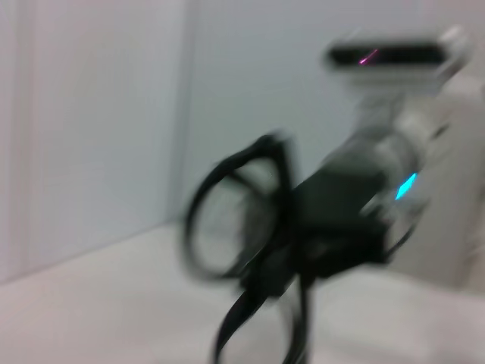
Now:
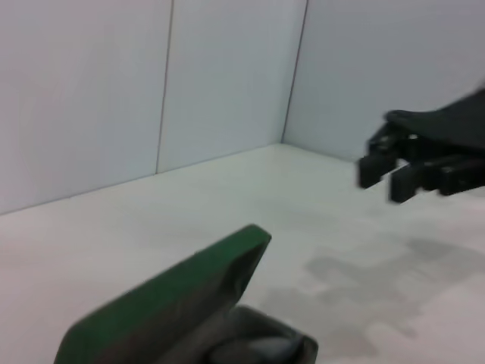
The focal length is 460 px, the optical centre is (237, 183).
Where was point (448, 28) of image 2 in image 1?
[322, 111]
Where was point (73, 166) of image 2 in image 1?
out of view
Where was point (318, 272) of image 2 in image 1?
out of view
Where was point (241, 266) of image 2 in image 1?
out of view
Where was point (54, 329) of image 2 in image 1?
out of view
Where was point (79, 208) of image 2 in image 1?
out of view
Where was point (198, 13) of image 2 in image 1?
[61, 97]
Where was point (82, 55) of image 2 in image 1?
out of view
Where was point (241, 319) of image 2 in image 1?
out of view
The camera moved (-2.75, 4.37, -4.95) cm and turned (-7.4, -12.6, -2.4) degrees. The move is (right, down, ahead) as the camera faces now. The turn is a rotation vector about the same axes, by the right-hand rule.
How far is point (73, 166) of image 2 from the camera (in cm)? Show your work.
Match in image 1: out of view, so can't triangulate
Depth ~ 49.1 cm
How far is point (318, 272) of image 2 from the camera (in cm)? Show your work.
Match in image 1: out of view, so can't triangulate
Depth ~ 43.4 cm
